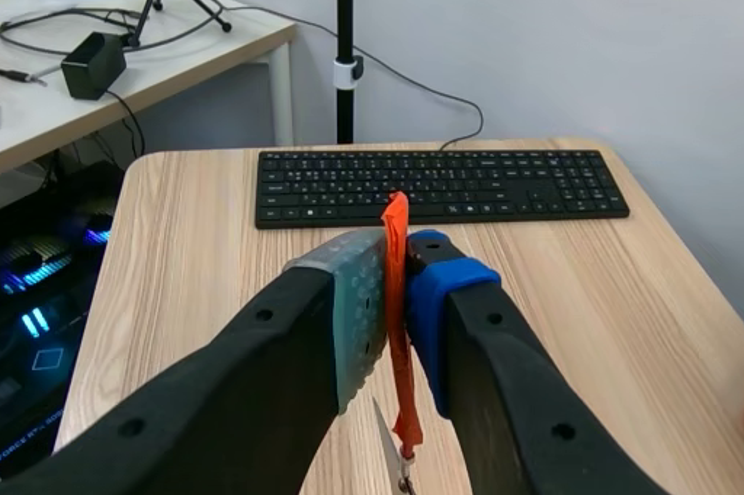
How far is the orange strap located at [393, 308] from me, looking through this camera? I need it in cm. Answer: The depth is 12.4 centimetres.
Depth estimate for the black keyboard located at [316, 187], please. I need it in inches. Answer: About 24.0 inches.
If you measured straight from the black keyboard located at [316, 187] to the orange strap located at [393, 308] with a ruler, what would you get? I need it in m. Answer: Roughly 0.508 metres in a straight line.
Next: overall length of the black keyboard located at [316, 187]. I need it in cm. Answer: 41.1 centimetres, roughly.
